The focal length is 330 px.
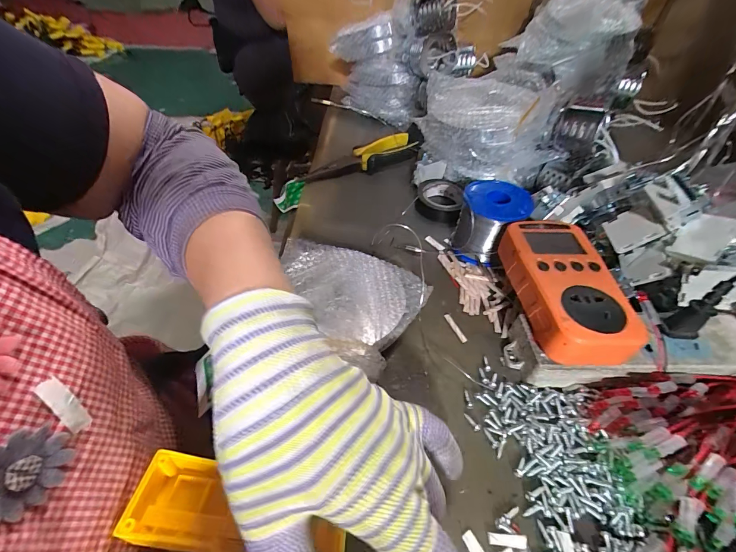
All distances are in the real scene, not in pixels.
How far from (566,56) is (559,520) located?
1.659ft

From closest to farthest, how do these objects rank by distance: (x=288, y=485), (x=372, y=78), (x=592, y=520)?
(x=288, y=485), (x=592, y=520), (x=372, y=78)

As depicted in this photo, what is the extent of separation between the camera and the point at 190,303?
1221 millimetres

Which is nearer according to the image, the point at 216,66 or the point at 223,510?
the point at 223,510

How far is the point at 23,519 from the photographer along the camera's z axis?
147 millimetres

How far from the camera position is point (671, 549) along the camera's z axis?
0.19 m

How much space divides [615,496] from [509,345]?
0.375 ft

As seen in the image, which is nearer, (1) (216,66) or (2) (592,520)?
(2) (592,520)

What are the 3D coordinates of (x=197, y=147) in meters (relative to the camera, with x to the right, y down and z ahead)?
(-0.126, -0.095, 0.247)

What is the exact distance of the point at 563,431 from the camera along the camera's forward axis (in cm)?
24.1

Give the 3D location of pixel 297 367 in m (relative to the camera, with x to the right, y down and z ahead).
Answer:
(-0.030, 0.039, 0.143)

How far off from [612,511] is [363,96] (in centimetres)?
58.0

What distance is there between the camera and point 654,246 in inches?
11.28

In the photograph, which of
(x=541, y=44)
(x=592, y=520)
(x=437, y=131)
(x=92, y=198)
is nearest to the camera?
(x=592, y=520)

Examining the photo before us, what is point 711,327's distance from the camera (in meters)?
0.27

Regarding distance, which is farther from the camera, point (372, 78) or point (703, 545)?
point (372, 78)

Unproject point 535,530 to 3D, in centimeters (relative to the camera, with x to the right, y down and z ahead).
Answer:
(10.3, 15.6, 20.6)

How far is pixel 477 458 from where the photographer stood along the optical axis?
0.23 metres

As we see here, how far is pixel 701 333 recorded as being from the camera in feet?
0.86

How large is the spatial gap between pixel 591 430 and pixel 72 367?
32.4cm

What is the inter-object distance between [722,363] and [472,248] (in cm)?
20.4

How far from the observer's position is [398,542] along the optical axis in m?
0.12

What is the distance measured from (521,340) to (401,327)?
0.316 ft
